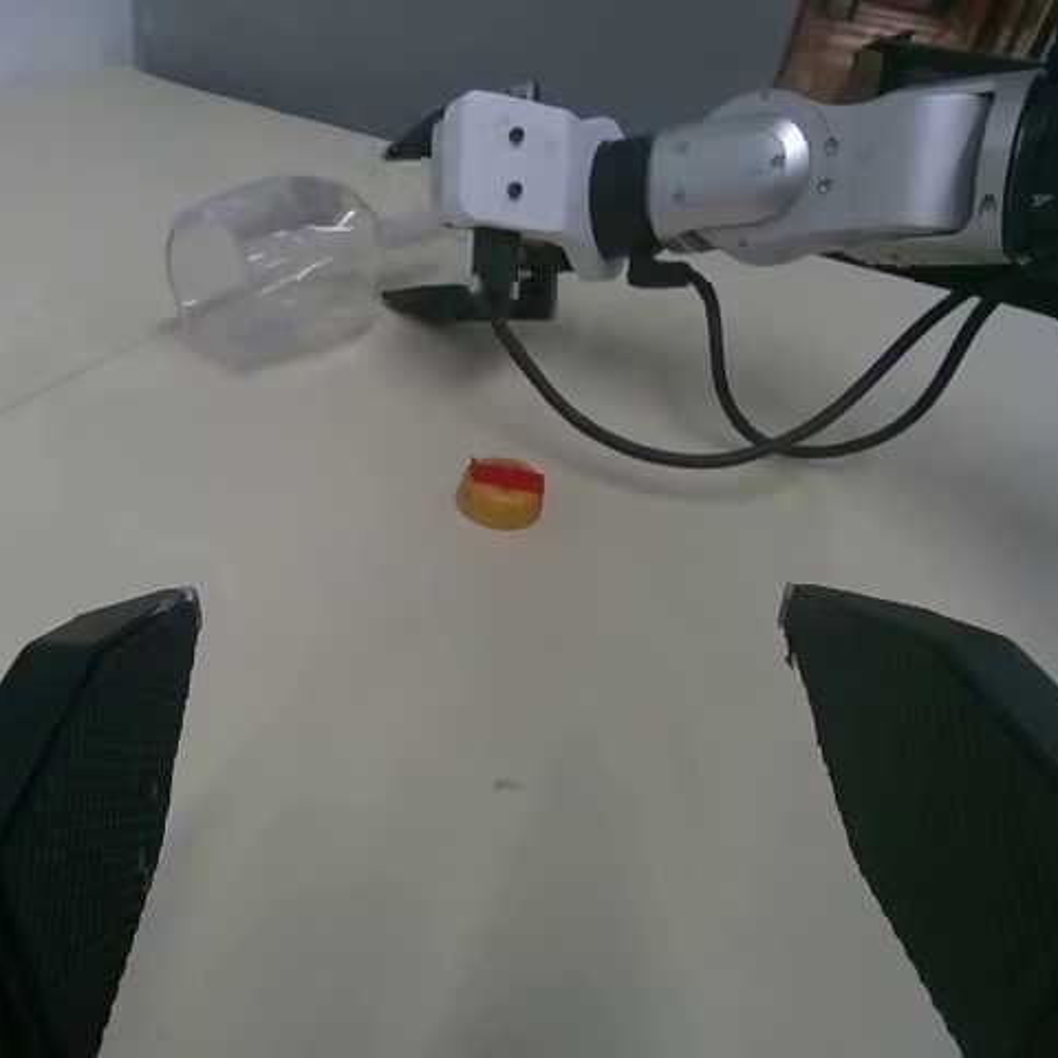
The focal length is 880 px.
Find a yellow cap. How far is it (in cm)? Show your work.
Pixel: (501, 490)
Opposite edges: (462, 489), (541, 498)
Span in pixels = sqrt((541 - 462)**2 + (498 - 489)**2) = 80 px
Physical span ~ 2.7 cm
Depth = focal length * physical span / span in pixels = 880 * 2.7 / 80 = 29.7 cm
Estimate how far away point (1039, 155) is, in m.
0.253
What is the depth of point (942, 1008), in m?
0.073
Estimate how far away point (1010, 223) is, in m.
0.261
